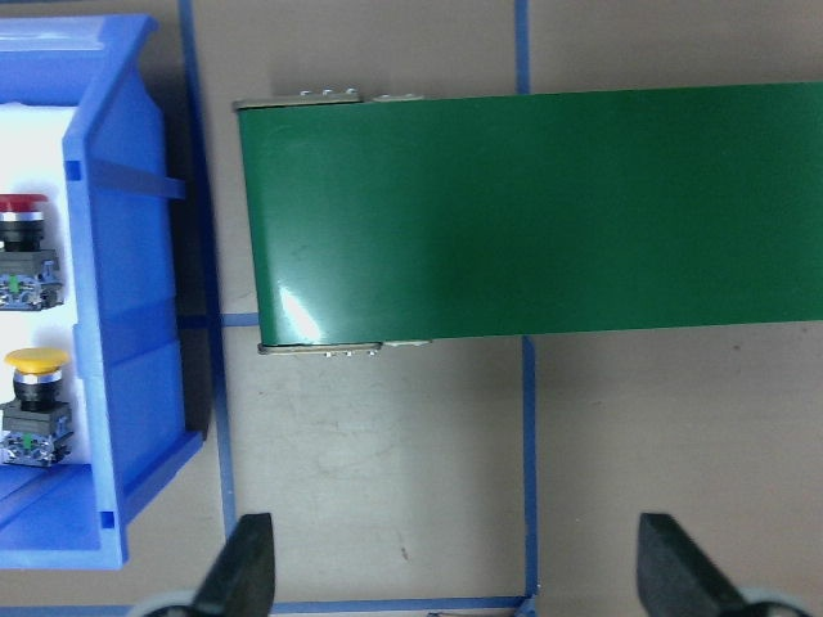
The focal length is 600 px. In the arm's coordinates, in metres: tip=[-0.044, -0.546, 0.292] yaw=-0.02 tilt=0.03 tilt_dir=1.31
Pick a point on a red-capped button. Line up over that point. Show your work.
Red-capped button: at (13, 202)
Spot straight below the gripper: (431, 352)
Offset right in the picture ≈ -0.267 m
Offset up in the picture ≈ 0.115 m
Picture right, in the arm's axes = (cos(yaw), sin(yaw)) = (cos(-0.02), sin(-0.02)) = (1.000, -0.020)
Picture up, in the arm's axes = (-sin(yaw), cos(yaw)) = (0.020, 1.000)
Move = offset right · picture right + offset up · picture up = -0.267 · (1.000, -0.020) + 0.115 · (0.020, 1.000) = (-0.265, 0.120) m
New position = tip + move = (-0.044, -0.546) + (-0.265, 0.120) = (-0.309, -0.426) m
Length of the move = √((-0.265)² + 0.120²) = 0.291 m
Already lined up (within 0.02 m)? 0.291 ≥ 0.02, so no
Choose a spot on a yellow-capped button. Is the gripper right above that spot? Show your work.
Yellow-capped button: at (32, 360)
Spot straight below the gripper: (431, 352)
Offset right in the picture ≈ -0.270 m
Offset up in the picture ≈ 0.011 m
Picture right, in the arm's axes = (cos(yaw), sin(yaw)) = (cos(-0.02), sin(-0.02)) = (1.000, -0.020)
Picture up, in the arm's axes = (-sin(yaw), cos(yaw)) = (0.020, 1.000)
Move = offset right · picture right + offset up · picture up = -0.270 · (1.000, -0.020) + 0.011 · (0.020, 1.000) = (-0.270, 0.016) m
New position = tip + move = (-0.044, -0.546) + (-0.270, 0.016) = (-0.314, -0.530) m
Length of the move = √((-0.270)² + 0.016²) = 0.270 m
Lined up (within 0.02 m)? 0.270 ≥ 0.02, so no
